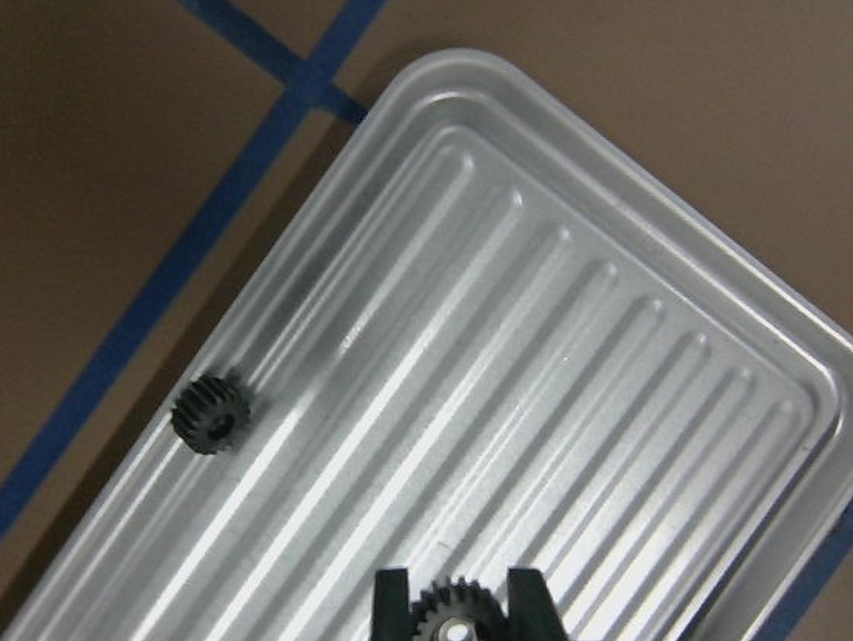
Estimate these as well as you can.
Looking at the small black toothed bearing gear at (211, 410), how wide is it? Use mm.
22 millimetres

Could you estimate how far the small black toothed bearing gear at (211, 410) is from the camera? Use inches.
8.4 inches

